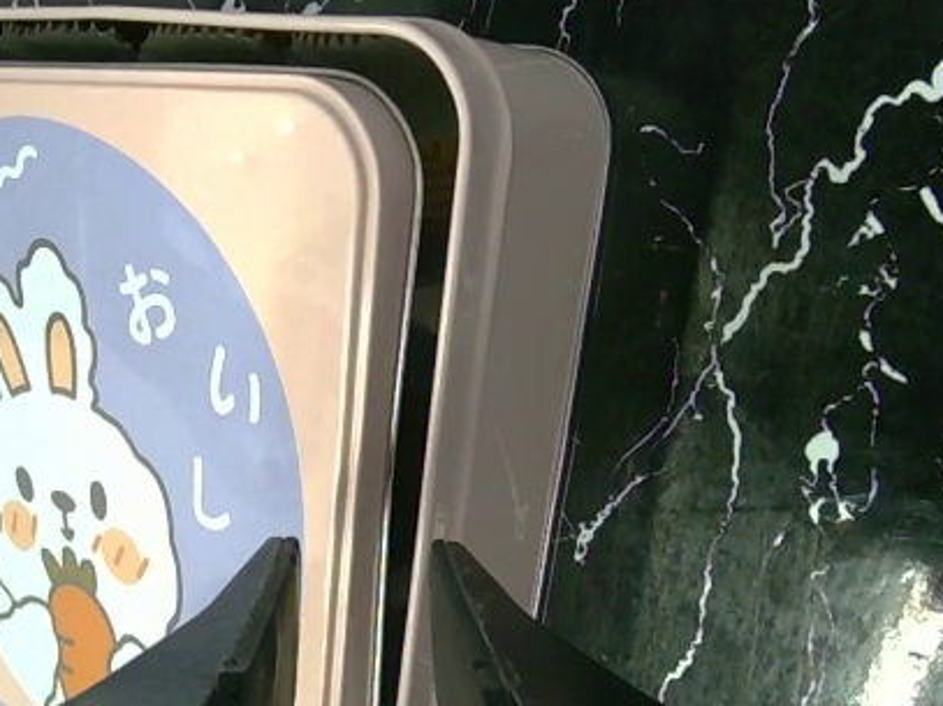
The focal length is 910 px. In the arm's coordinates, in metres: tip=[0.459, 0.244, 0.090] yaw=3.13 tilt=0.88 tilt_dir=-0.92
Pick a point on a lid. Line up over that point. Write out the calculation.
Lid: at (135, 276)
Where the gripper would land: (470, 506)
Offset right in the picture ≈ -0.064 m
Offset up in the picture ≈ 0.044 m
Picture right, in the arm's axes = (cos(yaw), sin(yaw)) = (cos(3.13), sin(3.13)) = (-1.000, 0.012)
Picture up, in the arm's axes = (-sin(yaw), cos(yaw)) = (-0.012, -1.000)
Move = offset right × picture right + offset up × picture up = -0.064 × (-1.000, 0.012) + 0.044 × (-0.012, -1.000) = (0.063, -0.045) m
Target = tip + move = (0.459, 0.244) + (0.063, -0.045) = (0.522, 0.199) m
Length of the move = √(0.063² + (-0.045)²) = 0.077 m
Already lined up (within 0.02 m)? 0.077 ≥ 0.02, so no
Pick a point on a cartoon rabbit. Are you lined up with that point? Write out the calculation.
Cartoon rabbit: at (77, 591)
Where the gripper would land: (470, 506)
Offset right in the picture ≈ -0.102 m
Offset up in the picture ≈ -0.035 m
Picture right, in the arm's axes = (cos(yaw), sin(yaw)) = (cos(3.13), sin(3.13)) = (-1.000, 0.012)
Picture up, in the arm's axes = (-sin(yaw), cos(yaw)) = (-0.012, -1.000)
Move = offset right × picture right + offset up × picture up = -0.102 × (-1.000, 0.012) + (-0.035) × (-0.012, -1.000) = (0.102, 0.034) m
Target = tip + move = (0.459, 0.244) + (0.102, 0.034) = (0.561, 0.278) m
Length of the move = √(0.102² + 0.034²) = 0.108 m
Lined up (within 0.02 m)? 0.108 ≥ 0.02, so no
